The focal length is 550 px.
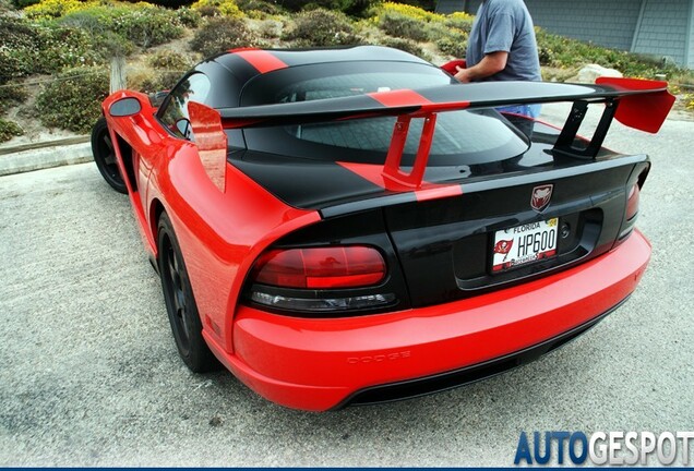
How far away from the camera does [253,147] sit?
2201 mm

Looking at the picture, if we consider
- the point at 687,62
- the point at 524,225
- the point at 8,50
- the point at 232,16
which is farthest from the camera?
the point at 687,62

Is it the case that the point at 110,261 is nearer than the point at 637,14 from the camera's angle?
Yes

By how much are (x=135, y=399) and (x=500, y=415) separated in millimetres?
1472

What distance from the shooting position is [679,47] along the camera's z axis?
15.6 metres

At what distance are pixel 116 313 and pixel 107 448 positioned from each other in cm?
103

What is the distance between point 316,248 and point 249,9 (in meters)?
13.1

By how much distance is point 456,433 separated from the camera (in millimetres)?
2078

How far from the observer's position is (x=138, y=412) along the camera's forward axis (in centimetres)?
216

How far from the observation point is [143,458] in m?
1.94

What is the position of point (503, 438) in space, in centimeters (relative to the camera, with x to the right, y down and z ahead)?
(59, 77, 206)

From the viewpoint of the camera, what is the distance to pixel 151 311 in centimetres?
291

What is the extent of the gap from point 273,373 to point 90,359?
48.2 inches

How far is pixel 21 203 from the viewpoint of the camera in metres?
4.39

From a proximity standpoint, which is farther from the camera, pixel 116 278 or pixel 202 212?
pixel 116 278

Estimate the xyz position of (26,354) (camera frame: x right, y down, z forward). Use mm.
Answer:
(-1484, 554, 2535)

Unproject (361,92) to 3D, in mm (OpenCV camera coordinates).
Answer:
(68, -661, 2520)

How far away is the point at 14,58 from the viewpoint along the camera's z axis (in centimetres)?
757

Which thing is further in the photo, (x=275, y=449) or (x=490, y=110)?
(x=490, y=110)

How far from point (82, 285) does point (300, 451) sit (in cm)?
188

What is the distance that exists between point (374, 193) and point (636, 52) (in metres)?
17.9

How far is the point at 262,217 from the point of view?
5.63 ft

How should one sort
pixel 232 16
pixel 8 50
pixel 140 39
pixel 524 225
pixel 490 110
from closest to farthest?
pixel 524 225
pixel 490 110
pixel 8 50
pixel 140 39
pixel 232 16
